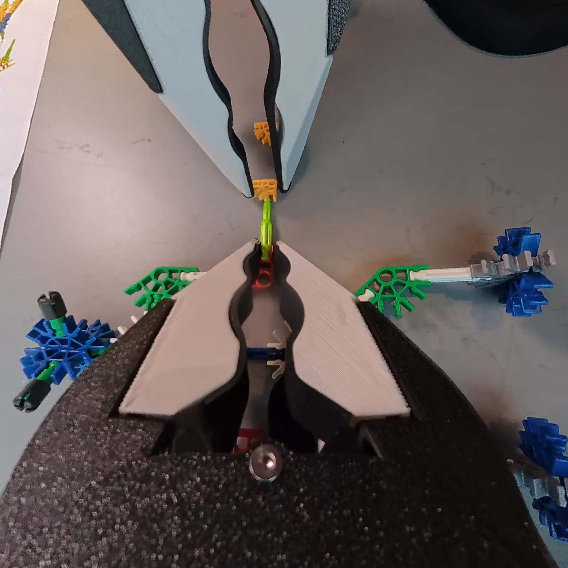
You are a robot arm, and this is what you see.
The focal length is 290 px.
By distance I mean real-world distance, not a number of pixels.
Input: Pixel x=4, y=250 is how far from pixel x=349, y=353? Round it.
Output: 21 centimetres
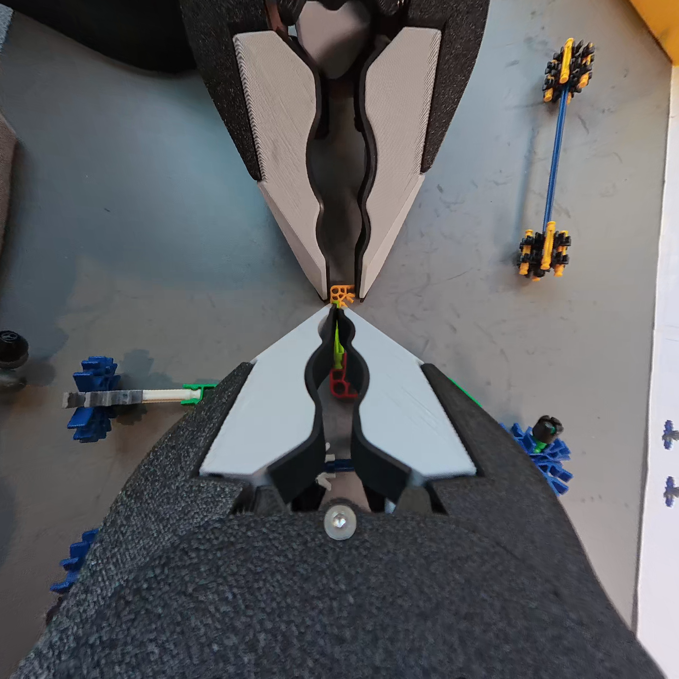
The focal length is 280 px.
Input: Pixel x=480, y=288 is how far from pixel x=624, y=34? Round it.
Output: 20 centimetres
